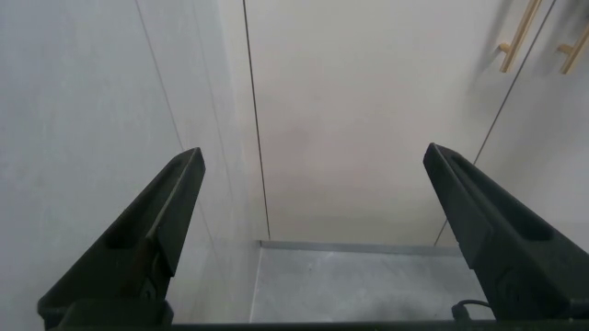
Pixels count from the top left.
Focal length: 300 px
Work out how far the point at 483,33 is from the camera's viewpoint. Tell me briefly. The depth is 39.6 cm.
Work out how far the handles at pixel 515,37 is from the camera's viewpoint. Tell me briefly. The depth is 39.1 cm.
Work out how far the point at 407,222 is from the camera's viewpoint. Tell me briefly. The depth is 67.2 cm.
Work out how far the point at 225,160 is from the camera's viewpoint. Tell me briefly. The depth is 41.6 cm.
